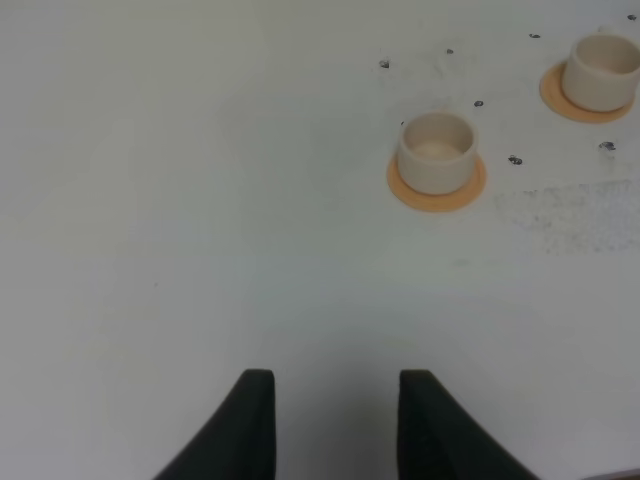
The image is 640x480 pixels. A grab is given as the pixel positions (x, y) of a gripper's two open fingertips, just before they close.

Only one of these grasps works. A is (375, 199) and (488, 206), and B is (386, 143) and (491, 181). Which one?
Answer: B

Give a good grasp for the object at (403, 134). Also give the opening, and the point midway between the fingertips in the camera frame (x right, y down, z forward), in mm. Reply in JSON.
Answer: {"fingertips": [[382, 159], [489, 167]], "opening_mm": 76, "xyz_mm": [80, -58, 441]}

